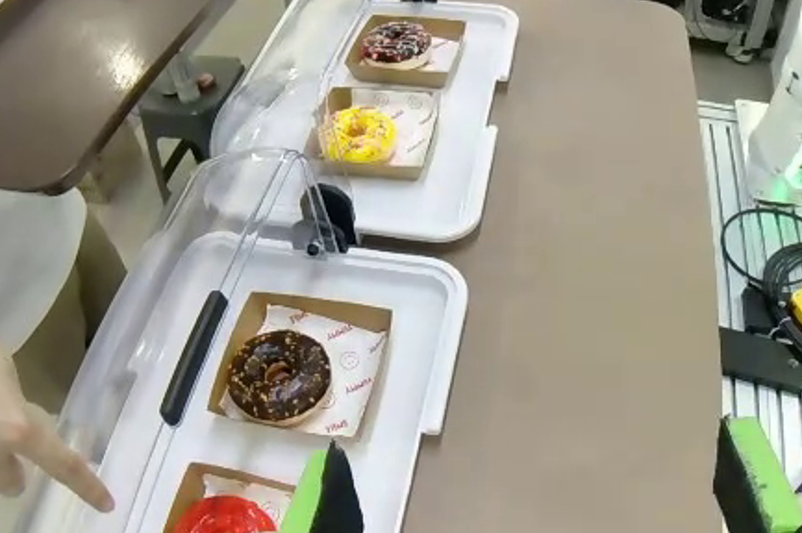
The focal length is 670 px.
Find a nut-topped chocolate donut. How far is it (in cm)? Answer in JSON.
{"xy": [278, 376], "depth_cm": 56.6}
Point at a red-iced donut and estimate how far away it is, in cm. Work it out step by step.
Location: (397, 39)
Endpoints: (362, 42), (430, 42)
Size in pixels = 430 - 362 = 68 px
Real size ≈ 9.3 cm
Depth = focal length × real size / size in pixels = 670 × 9.3 / 68 = 91.6 cm
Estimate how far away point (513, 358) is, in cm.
61.6
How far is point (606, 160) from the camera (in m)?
0.781
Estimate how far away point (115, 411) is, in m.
0.381
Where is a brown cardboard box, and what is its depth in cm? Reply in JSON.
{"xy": [443, 28], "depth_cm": 92.0}
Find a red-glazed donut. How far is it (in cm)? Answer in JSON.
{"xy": [215, 520], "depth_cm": 47.6}
